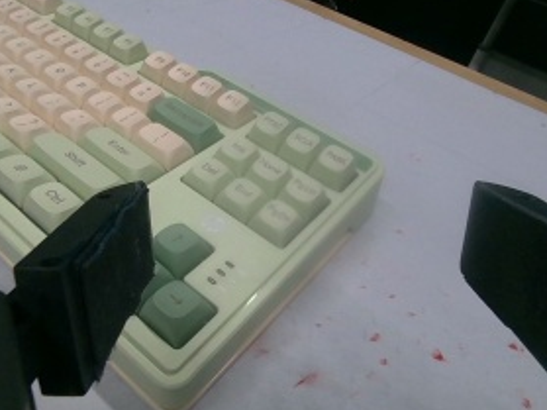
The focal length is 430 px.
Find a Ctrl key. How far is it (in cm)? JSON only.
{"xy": [49, 205], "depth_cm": 16.2}
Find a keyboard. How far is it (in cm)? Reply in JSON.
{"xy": [22, 99], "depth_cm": 21.2}
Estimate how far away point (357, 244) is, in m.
0.220
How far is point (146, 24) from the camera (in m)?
0.376
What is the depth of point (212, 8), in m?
0.438
